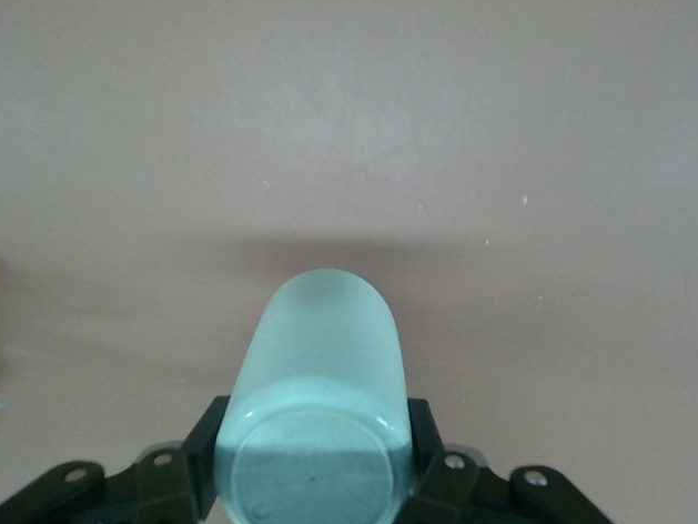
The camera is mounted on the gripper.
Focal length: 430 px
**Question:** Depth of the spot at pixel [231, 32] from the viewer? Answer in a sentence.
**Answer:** The camera's distance to the spot at pixel [231, 32] comes out to 0.307 metres.

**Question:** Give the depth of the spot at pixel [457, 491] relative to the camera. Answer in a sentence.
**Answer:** The image puts the spot at pixel [457, 491] at a depth of 0.100 metres.

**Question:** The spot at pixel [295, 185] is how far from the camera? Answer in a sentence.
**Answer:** The spot at pixel [295, 185] lies at roughly 0.326 metres from the camera.

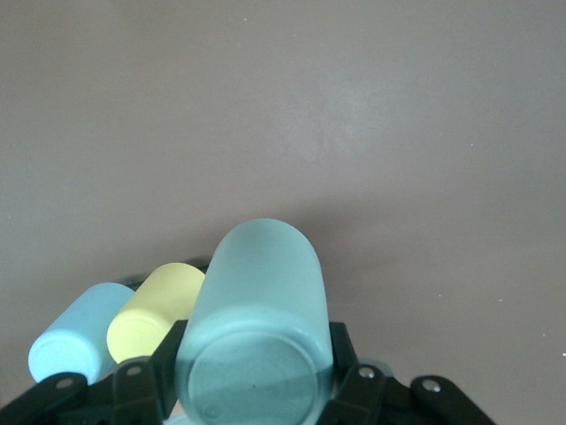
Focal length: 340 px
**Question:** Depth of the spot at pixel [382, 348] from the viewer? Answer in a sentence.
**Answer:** The camera's distance to the spot at pixel [382, 348] comes out to 0.417 metres.

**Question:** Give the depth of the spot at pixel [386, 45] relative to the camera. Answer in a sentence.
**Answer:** The image puts the spot at pixel [386, 45] at a depth of 0.371 metres.

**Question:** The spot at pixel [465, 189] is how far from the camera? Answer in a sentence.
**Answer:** The spot at pixel [465, 189] lies at roughly 0.384 metres from the camera.

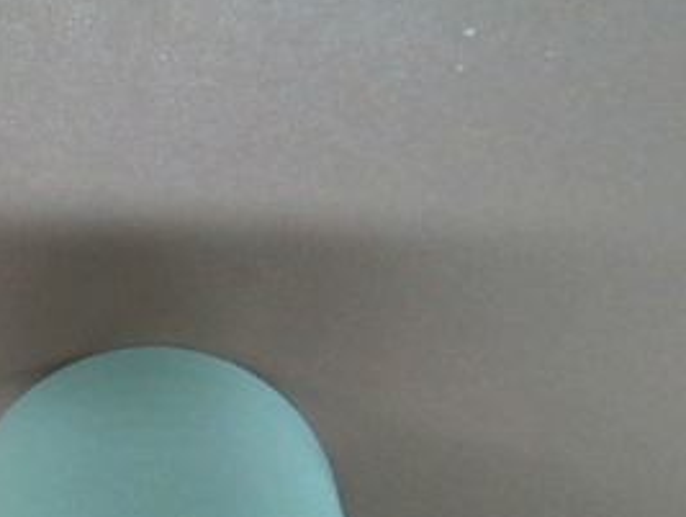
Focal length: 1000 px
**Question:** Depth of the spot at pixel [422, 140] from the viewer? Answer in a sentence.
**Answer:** The camera's distance to the spot at pixel [422, 140] comes out to 0.189 metres.

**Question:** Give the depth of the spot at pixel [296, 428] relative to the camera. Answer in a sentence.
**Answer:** The image puts the spot at pixel [296, 428] at a depth of 0.184 metres.

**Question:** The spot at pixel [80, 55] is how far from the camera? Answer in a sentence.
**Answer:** The spot at pixel [80, 55] lies at roughly 0.176 metres from the camera.

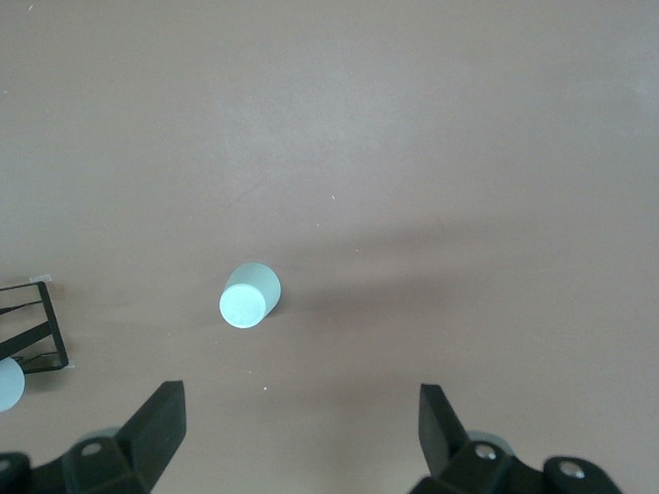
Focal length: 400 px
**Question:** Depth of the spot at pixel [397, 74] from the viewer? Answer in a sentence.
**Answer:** The camera's distance to the spot at pixel [397, 74] comes out to 0.514 metres.

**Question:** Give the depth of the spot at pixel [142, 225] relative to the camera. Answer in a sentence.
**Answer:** The image puts the spot at pixel [142, 225] at a depth of 0.551 metres.

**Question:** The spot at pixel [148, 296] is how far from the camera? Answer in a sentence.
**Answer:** The spot at pixel [148, 296] lies at roughly 0.569 metres from the camera.

